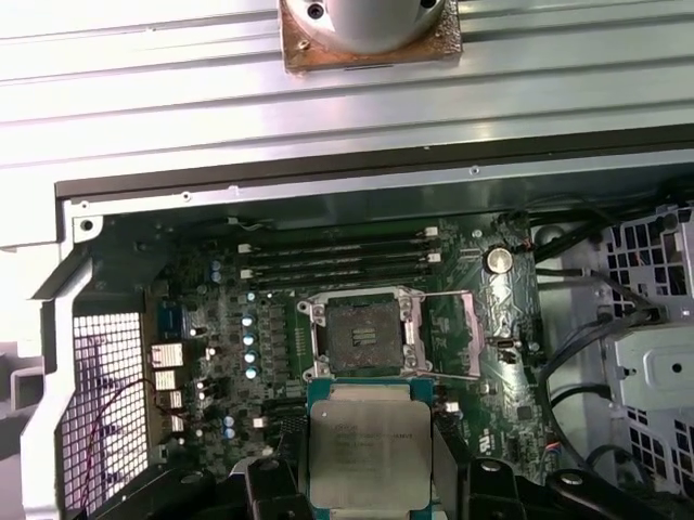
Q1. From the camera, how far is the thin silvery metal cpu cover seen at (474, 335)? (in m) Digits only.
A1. 0.344

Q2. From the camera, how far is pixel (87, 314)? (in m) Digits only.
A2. 0.253

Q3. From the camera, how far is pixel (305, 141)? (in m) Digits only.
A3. 0.375

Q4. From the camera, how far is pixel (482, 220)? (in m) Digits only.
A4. 0.350

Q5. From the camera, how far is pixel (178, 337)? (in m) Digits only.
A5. 0.341

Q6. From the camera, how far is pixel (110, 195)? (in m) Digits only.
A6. 0.205

